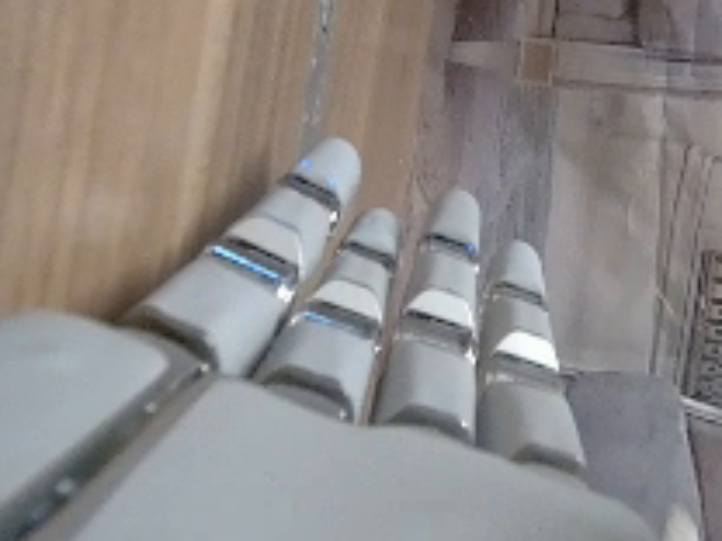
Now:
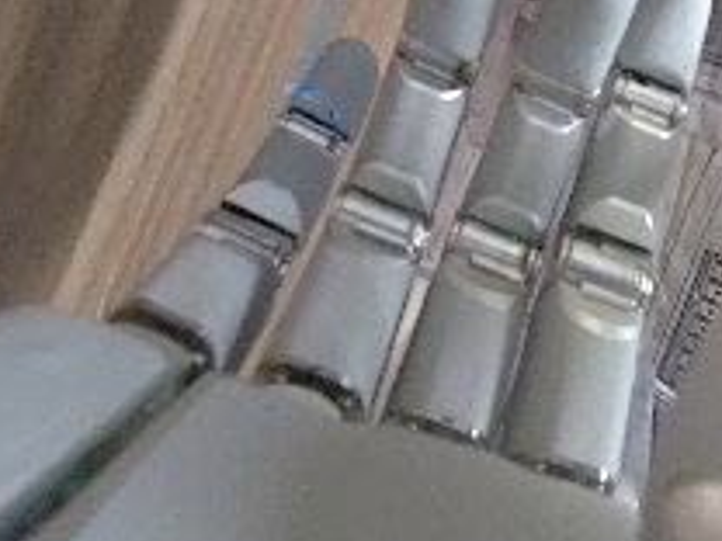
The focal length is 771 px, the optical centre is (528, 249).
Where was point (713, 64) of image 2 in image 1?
[666, 60]
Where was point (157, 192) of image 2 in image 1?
hidden
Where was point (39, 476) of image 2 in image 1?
on the gripper
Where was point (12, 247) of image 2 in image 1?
out of view
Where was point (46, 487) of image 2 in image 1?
on the gripper
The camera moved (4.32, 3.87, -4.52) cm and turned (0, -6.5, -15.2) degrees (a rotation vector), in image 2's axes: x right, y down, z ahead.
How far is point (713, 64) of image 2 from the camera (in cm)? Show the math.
Match in image 1: (666, 60)
Lens distortion: small, but non-square pixels can throw off triangulation
Estimated depth: about 52.4 cm
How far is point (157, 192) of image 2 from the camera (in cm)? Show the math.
Match in image 1: hidden, so can't triangulate
Estimated depth: about 22.4 cm
